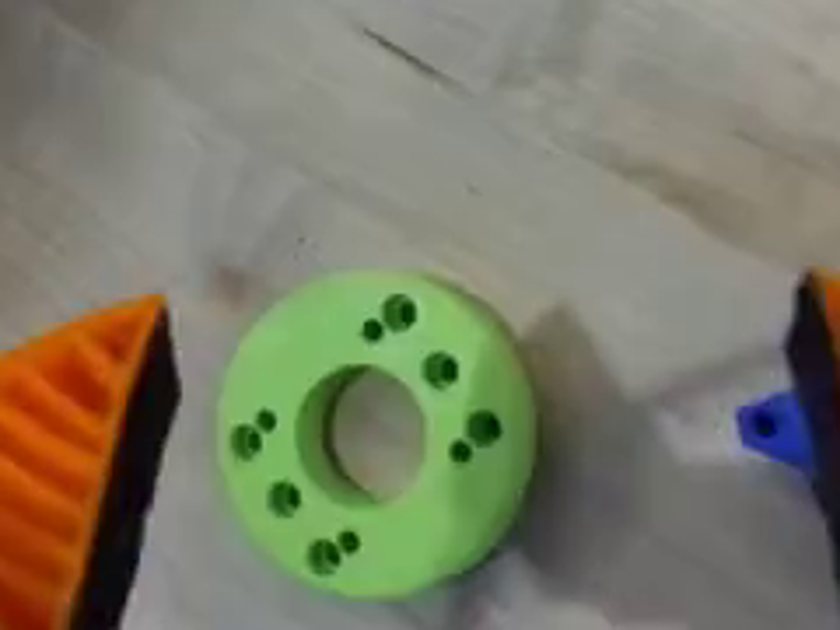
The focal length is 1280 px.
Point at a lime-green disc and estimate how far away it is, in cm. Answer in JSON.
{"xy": [369, 320], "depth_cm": 34.6}
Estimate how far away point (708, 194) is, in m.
0.339
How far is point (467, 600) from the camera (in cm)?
35.4
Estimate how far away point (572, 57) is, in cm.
35.3
